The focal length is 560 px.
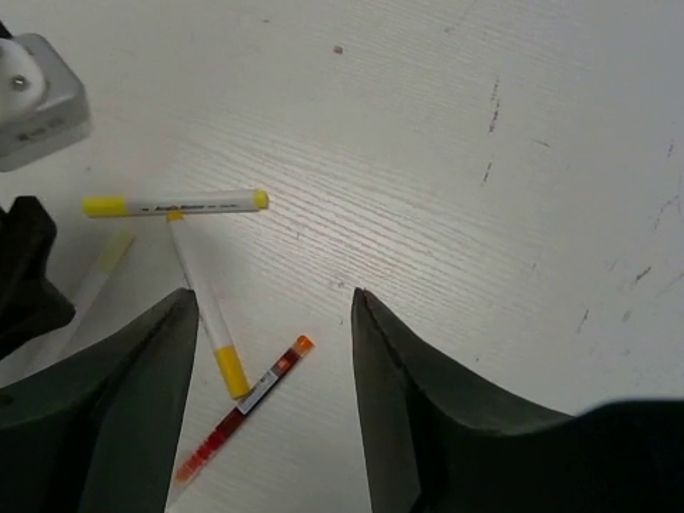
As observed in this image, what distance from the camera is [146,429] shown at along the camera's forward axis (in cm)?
10.0

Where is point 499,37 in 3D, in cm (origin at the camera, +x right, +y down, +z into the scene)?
(10.2, -14.3, 36.9)

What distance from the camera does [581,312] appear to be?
339mm

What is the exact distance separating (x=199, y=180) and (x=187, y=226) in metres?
0.032

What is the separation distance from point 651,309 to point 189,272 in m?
0.276

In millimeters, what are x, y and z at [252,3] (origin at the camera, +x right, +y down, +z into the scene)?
(-63, -176, 381)

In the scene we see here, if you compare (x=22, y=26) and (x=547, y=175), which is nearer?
(x=547, y=175)

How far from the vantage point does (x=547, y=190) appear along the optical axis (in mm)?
351

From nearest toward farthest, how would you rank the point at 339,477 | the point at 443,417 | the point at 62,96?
1. the point at 443,417
2. the point at 62,96
3. the point at 339,477

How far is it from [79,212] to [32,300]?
11.5cm

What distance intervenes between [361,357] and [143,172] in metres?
0.280

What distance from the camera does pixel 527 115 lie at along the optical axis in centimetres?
35.9

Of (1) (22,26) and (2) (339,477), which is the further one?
(1) (22,26)

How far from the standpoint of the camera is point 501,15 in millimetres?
371

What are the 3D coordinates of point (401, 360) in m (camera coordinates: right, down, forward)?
(0.010, 0.018, 0.098)

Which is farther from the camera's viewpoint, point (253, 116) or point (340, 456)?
point (253, 116)

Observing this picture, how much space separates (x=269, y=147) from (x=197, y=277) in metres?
0.096

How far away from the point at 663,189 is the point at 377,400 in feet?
1.025

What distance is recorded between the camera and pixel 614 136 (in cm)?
35.5

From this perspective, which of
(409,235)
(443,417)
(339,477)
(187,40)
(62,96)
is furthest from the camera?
(187,40)

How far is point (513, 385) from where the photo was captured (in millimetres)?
333

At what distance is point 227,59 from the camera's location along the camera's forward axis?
37.5 cm

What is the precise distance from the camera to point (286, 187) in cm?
35.8
